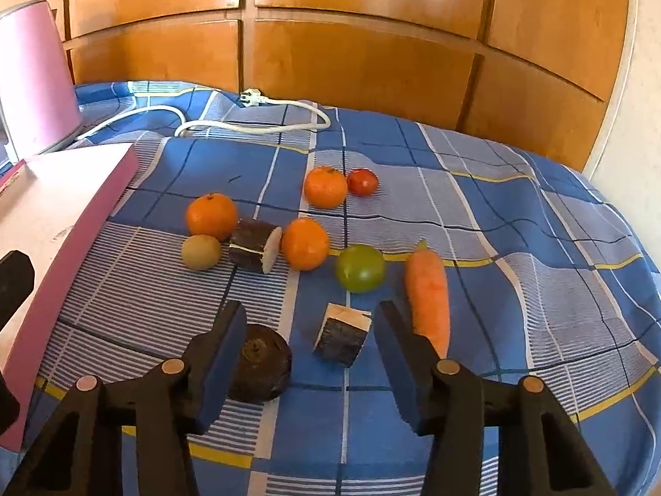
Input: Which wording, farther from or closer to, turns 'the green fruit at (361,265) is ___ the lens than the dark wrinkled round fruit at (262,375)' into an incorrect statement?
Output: closer to
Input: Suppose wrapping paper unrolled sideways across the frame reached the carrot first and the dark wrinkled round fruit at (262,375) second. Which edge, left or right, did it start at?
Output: right
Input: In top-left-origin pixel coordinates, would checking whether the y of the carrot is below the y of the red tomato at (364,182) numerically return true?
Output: no
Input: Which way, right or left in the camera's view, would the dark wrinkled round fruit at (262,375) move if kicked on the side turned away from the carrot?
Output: right
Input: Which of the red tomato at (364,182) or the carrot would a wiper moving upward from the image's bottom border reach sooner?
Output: the carrot
